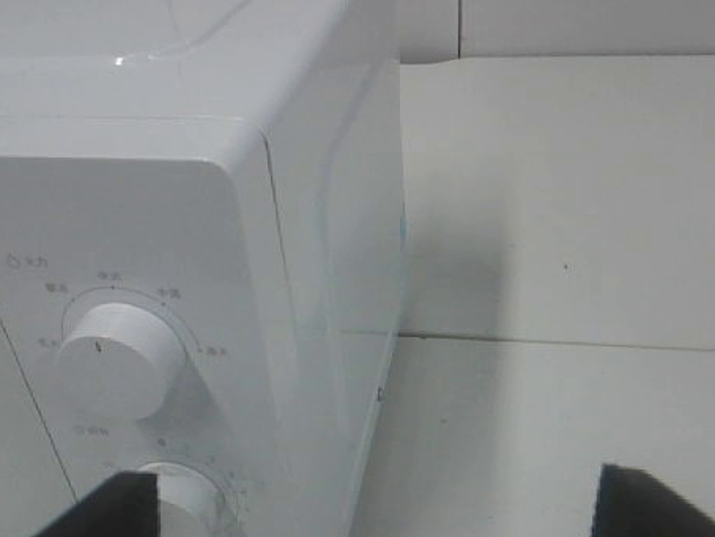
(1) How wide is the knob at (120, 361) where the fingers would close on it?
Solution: 1.4 inches.
